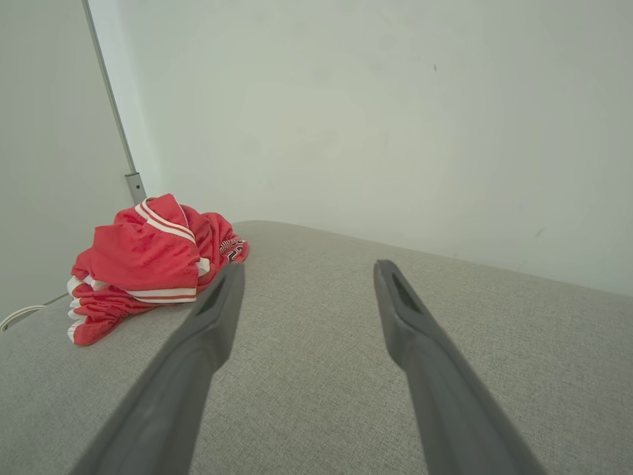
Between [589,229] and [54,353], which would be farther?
[589,229]

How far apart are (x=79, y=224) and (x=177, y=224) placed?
2.723 ft

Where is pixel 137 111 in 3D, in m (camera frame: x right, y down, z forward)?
(-0.578, -0.407, 1.029)

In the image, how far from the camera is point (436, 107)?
0.510 m

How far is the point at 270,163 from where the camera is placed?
775mm

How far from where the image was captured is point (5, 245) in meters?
0.854

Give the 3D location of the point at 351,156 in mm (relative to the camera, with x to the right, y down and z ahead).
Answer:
(68, -158, 635)

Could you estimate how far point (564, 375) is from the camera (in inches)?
9.04

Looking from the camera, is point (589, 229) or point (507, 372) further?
point (589, 229)

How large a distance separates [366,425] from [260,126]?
26.80 inches

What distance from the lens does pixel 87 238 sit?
1000 millimetres

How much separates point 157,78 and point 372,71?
0.691 m

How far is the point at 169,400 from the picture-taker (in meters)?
0.063

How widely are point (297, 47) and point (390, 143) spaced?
0.265 m

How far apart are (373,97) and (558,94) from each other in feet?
0.898

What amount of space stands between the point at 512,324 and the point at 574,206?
10.86 inches

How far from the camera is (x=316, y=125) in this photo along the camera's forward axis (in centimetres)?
65.7

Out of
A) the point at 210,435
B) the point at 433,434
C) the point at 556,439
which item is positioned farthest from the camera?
the point at 210,435

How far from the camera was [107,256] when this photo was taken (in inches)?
13.33

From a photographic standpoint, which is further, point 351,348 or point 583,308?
point 583,308

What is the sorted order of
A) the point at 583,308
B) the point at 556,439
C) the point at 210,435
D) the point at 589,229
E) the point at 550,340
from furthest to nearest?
the point at 589,229 > the point at 583,308 > the point at 550,340 > the point at 210,435 > the point at 556,439

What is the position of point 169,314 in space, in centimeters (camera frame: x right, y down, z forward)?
(-15.8, 8.3, 34.6)

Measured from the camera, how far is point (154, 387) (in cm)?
6.4
